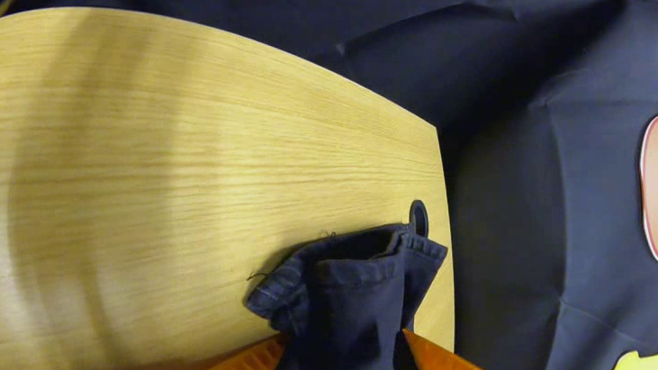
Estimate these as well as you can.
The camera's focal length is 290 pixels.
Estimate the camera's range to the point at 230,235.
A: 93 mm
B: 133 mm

B: 133 mm

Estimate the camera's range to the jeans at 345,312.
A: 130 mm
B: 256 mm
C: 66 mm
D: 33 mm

A: 130 mm

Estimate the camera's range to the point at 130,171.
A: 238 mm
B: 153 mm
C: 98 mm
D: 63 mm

C: 98 mm

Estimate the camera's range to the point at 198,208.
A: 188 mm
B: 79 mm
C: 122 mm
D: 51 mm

C: 122 mm

